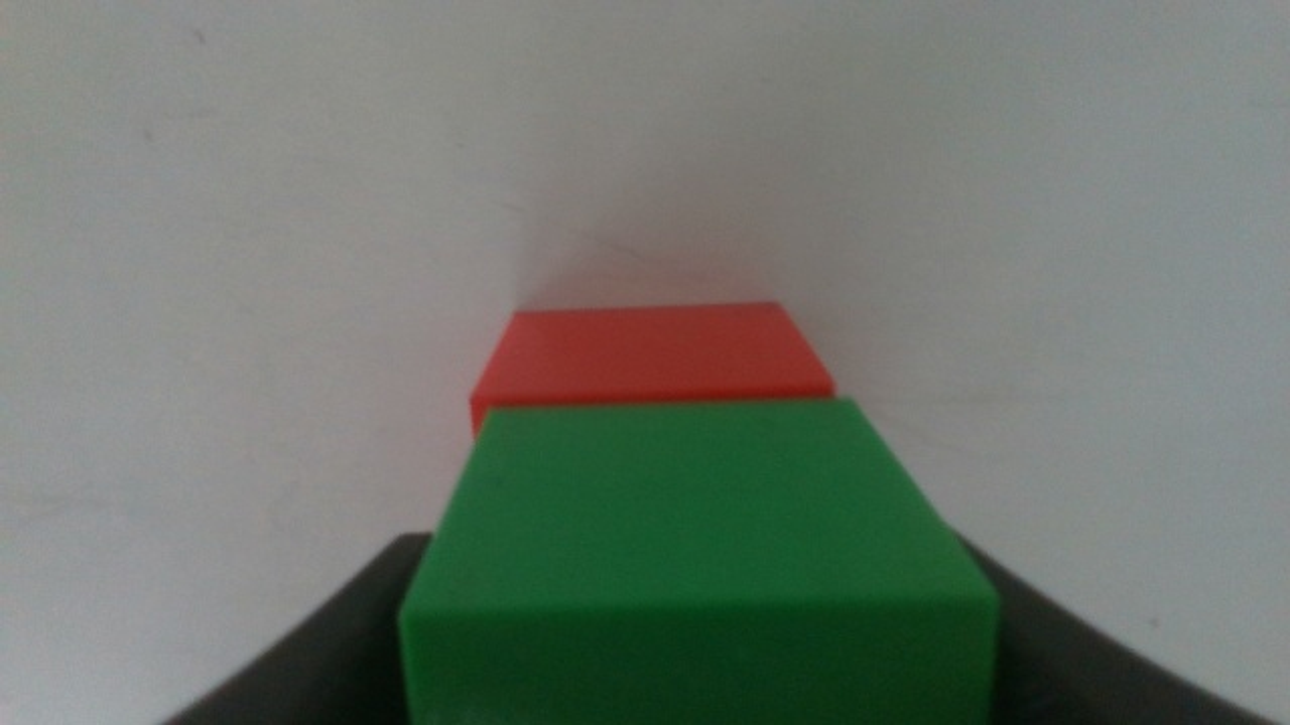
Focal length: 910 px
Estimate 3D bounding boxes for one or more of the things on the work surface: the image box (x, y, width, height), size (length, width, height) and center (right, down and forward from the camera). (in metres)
red block: [472, 302, 362, 131], [0.053, 0.010, 0.041], [0.002, -0.002, 0.152] m

